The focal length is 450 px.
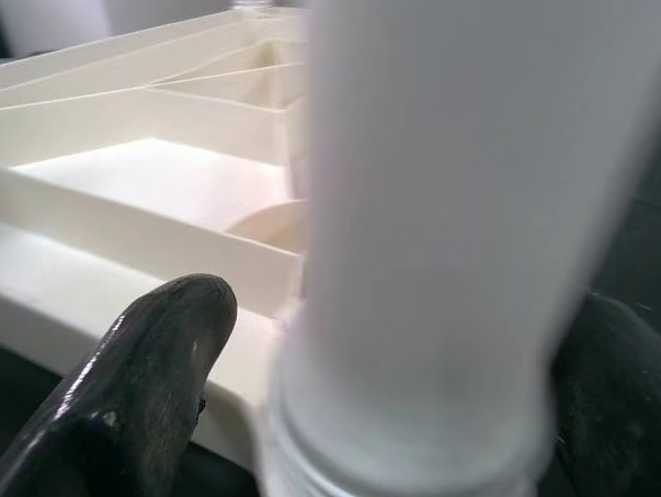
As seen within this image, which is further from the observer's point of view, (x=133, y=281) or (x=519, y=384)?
(x=133, y=281)

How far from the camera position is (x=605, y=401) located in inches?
2.65

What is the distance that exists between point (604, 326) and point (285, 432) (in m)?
0.055

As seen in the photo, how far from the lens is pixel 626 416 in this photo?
6.4cm

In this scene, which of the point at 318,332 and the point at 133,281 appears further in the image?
the point at 133,281

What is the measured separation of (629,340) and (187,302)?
7.1 cm

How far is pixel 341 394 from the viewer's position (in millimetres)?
70

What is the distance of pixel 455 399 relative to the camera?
6.7cm

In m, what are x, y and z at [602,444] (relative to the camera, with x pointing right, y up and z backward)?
(0.041, -0.030, -0.067)

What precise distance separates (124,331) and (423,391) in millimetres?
46

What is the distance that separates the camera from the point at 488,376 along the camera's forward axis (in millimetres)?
68

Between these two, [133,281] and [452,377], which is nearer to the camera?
[452,377]

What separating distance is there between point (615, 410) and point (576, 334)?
12mm

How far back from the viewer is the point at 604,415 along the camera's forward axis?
0.067 meters

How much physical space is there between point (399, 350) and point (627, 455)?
1.40 inches

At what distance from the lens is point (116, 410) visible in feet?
0.193

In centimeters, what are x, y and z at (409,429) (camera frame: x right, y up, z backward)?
(1.2, -2.7, -6.7)

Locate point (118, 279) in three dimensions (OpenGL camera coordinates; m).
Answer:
(-0.078, -0.011, -0.161)

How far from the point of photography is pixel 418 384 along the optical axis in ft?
0.215

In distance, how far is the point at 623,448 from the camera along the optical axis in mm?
64
